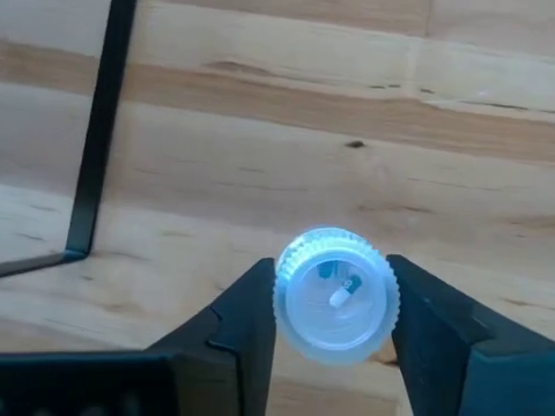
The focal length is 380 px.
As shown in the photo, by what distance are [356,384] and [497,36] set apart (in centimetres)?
15.5

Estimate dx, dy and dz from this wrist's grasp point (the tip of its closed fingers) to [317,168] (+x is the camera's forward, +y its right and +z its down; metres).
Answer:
(0.047, 0.000, -0.035)

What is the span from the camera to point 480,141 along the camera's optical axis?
0.489 ft

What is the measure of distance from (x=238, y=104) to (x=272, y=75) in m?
0.019

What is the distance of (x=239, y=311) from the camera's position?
7.2 cm

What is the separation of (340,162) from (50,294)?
13.7cm

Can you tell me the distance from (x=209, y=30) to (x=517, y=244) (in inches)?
6.11

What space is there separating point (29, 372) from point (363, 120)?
142 millimetres

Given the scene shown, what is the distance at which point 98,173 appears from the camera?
0.540 ft

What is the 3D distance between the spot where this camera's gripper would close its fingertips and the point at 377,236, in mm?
51

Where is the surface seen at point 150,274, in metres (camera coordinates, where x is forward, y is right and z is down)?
(0.162, -0.054, 0.028)

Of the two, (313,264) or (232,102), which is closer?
(313,264)

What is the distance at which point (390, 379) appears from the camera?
0.151 m

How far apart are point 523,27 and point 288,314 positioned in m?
0.151

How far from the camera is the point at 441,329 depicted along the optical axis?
0.220 ft

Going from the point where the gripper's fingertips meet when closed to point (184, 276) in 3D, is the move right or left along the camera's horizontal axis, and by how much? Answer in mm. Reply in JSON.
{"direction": "left", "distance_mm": 56}

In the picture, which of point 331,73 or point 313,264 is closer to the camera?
point 313,264

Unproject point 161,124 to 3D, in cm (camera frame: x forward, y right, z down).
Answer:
(16.3, -4.9, -3.6)

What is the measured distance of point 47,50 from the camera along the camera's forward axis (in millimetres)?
168

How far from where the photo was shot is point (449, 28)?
15.1cm

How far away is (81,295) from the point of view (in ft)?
0.542

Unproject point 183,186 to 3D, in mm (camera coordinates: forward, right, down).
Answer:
(161, -40, -9)

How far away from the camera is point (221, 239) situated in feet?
0.523

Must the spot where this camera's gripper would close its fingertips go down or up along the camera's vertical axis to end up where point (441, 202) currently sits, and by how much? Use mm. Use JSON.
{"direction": "up", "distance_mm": 21}
